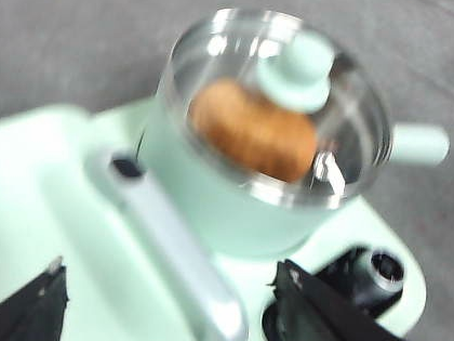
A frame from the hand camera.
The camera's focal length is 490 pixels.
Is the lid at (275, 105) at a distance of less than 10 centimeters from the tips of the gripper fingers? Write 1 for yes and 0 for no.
0
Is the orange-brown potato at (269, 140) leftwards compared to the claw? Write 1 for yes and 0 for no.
0
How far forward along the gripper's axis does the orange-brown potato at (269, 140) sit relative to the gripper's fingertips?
Still 7.7 inches.
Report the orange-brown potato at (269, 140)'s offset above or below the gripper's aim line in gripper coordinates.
Go 1.1 inches down.
